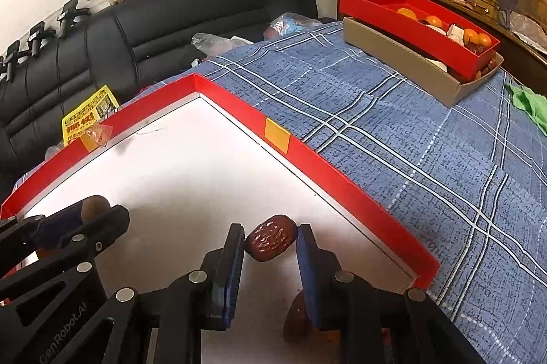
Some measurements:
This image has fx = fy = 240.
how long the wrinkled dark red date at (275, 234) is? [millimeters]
26

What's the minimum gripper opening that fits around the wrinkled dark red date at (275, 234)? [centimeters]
1.7

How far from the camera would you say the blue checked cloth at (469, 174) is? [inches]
6.3

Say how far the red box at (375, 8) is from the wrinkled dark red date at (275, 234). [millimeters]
340

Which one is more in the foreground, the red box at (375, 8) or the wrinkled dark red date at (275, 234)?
wrinkled dark red date

